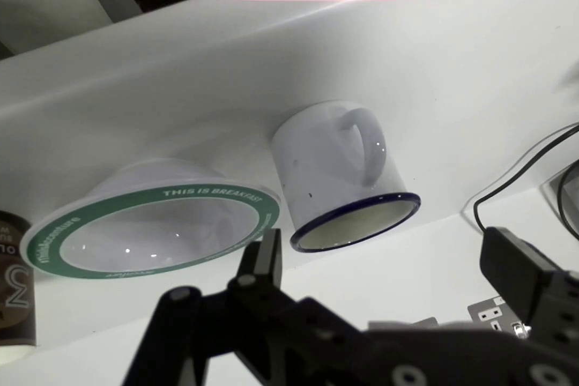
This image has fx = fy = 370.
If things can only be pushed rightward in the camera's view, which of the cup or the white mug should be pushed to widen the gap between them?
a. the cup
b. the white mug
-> b.
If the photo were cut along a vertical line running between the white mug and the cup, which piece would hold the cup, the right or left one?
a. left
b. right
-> a.
